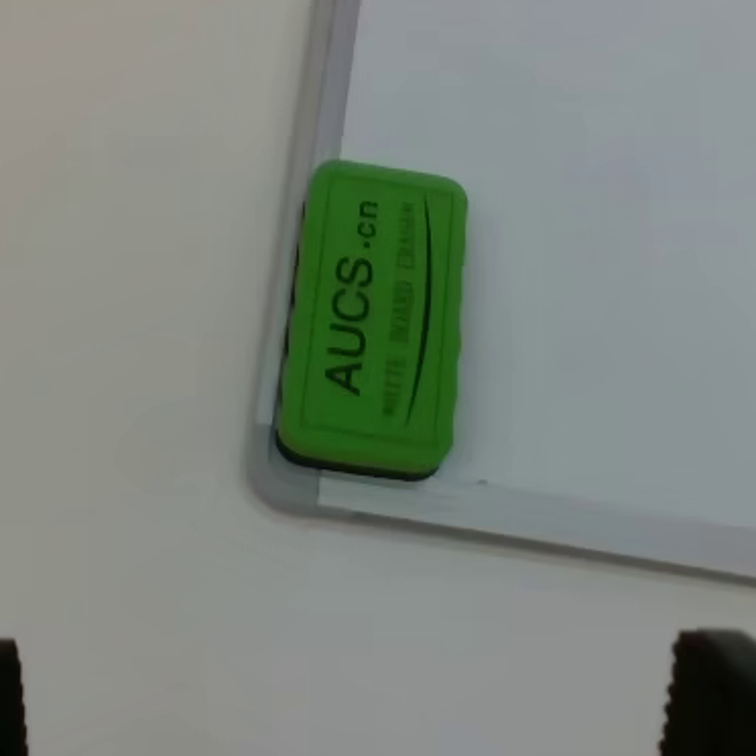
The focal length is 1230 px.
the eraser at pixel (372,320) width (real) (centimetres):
5.5
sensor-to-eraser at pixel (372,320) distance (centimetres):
40.3
